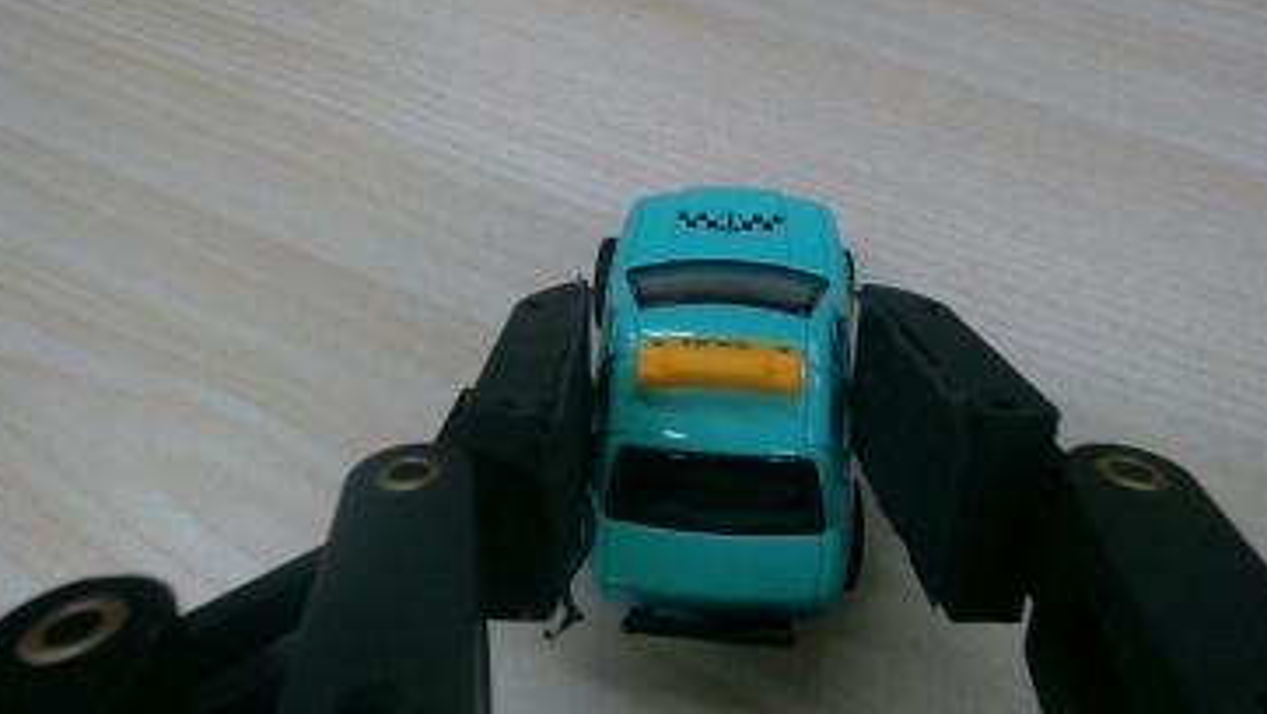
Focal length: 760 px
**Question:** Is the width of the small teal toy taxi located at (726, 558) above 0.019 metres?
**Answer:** yep

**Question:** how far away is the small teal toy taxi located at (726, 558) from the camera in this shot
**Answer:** Around 3.3 inches.

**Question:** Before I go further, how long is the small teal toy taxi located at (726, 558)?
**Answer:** About 2.2 inches, I think.

